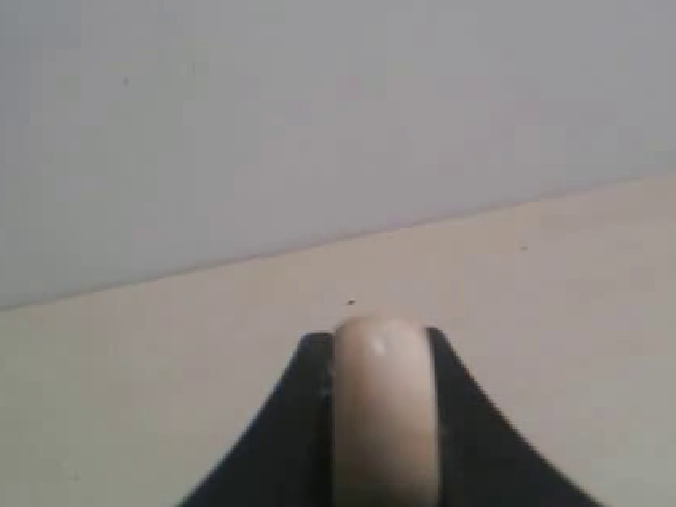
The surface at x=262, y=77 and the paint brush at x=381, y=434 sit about 13.7 in from each other.
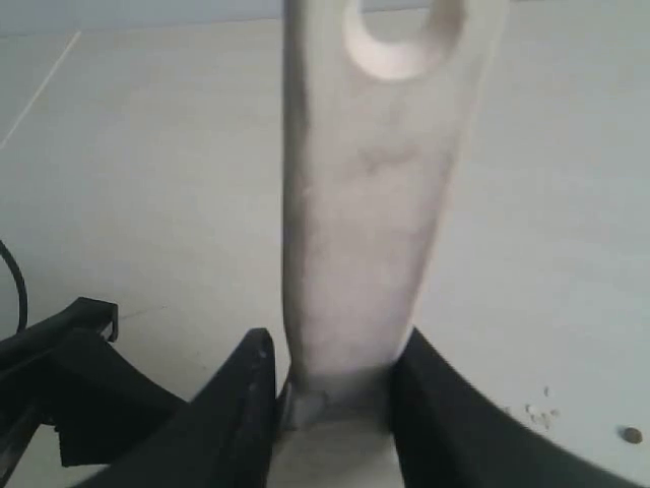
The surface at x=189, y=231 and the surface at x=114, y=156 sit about 6.8 in from each other.
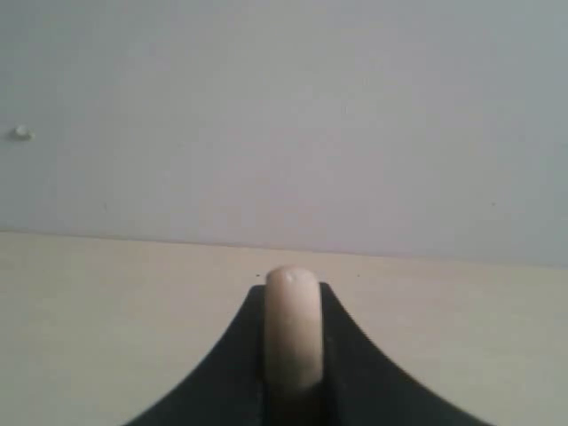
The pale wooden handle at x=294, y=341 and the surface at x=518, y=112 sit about 18.4 in from each other.
